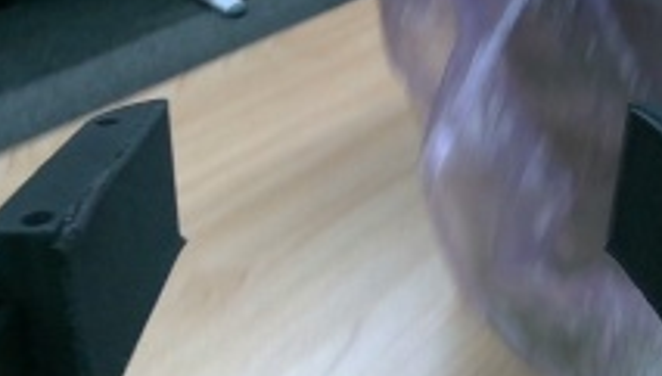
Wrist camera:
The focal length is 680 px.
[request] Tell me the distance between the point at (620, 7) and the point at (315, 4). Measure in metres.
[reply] roughly 1.870 m
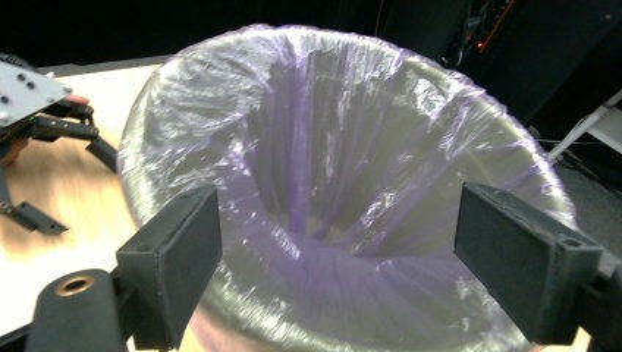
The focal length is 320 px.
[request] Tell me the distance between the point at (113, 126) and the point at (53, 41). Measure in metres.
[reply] roughly 1.035 m
